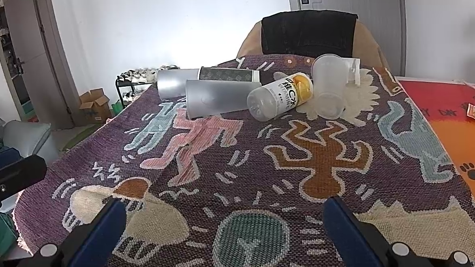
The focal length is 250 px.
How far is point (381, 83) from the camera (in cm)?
50.9
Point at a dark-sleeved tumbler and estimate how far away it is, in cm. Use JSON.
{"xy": [230, 74], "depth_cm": 54.3}
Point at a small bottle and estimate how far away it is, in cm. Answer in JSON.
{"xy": [280, 95], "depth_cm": 43.5}
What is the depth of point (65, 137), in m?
2.583
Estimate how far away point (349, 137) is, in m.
0.362
